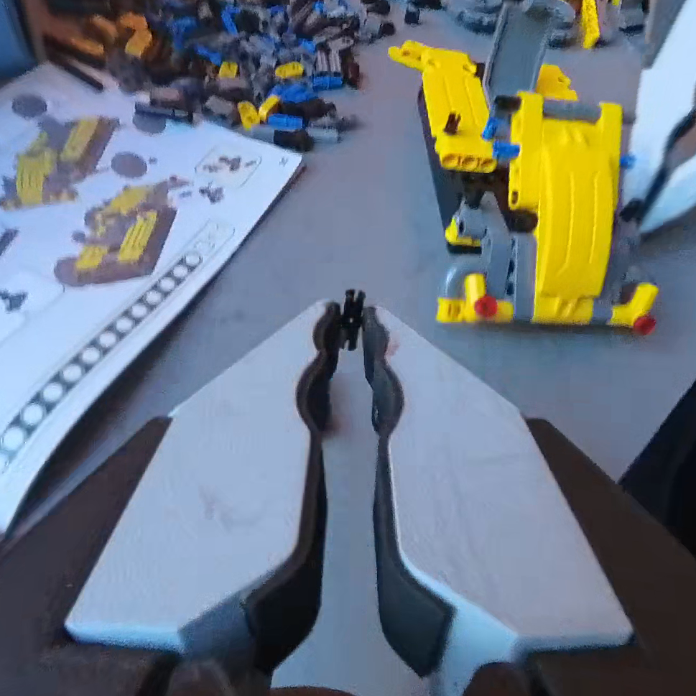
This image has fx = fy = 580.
distance camera the spot at pixel (325,11) 12.6 in
distance camera the grey bench at (358,197) 10.0 in
distance camera the spot at pixel (563,620) 2.5 in
